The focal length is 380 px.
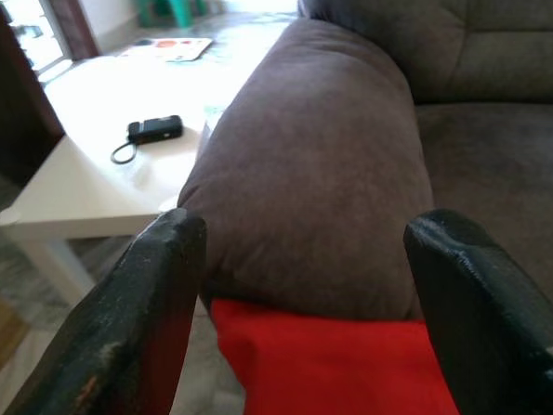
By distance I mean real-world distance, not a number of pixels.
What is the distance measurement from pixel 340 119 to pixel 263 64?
0.781ft

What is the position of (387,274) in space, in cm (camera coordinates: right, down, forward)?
(9.7, 5.9, 32.7)

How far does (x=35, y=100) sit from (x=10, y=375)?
2.012 feet

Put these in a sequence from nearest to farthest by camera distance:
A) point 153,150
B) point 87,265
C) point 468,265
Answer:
point 468,265
point 153,150
point 87,265

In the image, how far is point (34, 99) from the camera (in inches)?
32.69

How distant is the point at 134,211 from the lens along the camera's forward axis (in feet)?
2.204

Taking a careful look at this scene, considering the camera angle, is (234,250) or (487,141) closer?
(234,250)

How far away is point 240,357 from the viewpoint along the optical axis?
364 mm

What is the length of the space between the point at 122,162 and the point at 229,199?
1.680 ft

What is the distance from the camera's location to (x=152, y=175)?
740 millimetres

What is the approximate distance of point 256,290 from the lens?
1.116 ft

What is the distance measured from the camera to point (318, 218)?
32.3 cm

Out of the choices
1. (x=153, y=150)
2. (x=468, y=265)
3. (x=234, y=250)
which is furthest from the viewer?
(x=153, y=150)

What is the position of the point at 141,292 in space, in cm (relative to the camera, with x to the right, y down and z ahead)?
(-2.2, 1.4, 6.2)

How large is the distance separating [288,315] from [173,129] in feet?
1.985

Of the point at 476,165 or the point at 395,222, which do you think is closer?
the point at 395,222

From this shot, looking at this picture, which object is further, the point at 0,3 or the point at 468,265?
the point at 0,3

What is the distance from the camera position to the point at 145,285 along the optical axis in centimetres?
6.4

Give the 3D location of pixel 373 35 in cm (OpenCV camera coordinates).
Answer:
(17.8, -31.7, 68.0)

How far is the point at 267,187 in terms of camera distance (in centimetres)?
33.6

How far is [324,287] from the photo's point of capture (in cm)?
32.3

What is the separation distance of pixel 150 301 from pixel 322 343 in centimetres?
28.8

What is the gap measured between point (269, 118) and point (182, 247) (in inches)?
13.66
